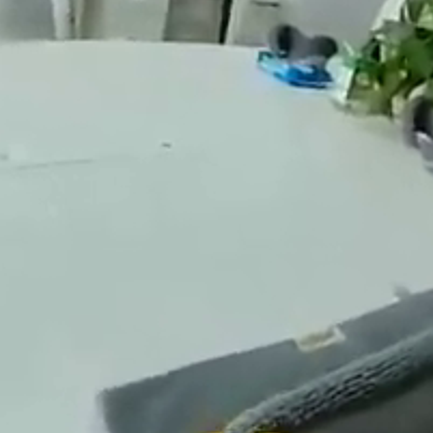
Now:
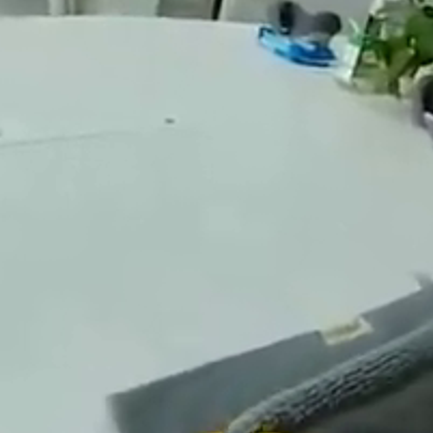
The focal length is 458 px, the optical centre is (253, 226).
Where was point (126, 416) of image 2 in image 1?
[114, 418]
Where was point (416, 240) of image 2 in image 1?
[398, 255]
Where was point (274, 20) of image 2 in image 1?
[273, 44]
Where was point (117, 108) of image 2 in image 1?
[118, 133]
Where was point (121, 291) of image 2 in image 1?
[116, 302]
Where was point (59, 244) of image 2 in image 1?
[61, 259]
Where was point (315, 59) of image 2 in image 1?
[312, 81]
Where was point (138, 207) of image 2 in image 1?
[135, 227]
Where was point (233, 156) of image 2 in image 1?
[226, 178]
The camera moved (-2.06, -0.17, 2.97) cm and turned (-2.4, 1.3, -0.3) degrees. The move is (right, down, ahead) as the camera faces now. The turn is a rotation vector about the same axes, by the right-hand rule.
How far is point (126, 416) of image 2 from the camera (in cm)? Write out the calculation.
In image 1: (114, 418)
Lens distortion: too large to triangulate
Estimated depth ~ 21.1 cm
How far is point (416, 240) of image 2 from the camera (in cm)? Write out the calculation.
In image 1: (398, 255)
Lens distortion: too large to triangulate
Estimated depth ~ 42.1 cm
